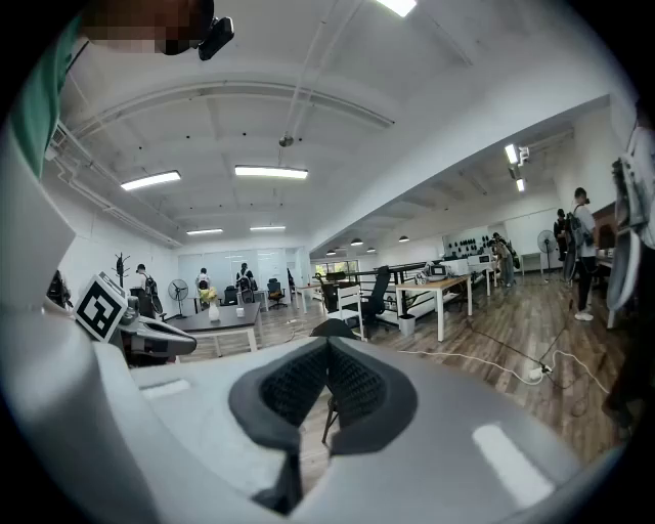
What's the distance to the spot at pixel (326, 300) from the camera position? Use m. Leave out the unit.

2.86

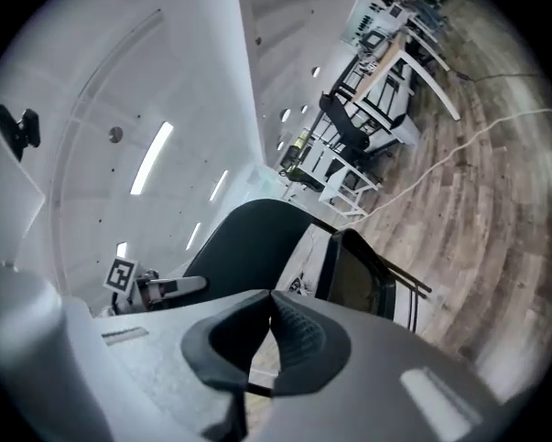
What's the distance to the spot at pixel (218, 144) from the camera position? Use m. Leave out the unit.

4.40

